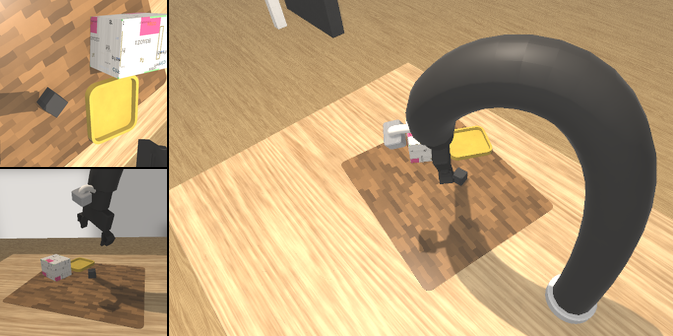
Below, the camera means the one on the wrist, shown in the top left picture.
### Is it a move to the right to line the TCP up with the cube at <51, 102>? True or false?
False

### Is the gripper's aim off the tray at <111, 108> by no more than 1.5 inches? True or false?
False

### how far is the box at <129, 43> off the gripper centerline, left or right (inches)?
Right: 3.1 inches

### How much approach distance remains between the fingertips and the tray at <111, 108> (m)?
0.255 metres

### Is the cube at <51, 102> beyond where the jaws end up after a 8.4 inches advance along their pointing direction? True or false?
False

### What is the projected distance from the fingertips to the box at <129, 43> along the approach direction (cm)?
15.1 centimetres

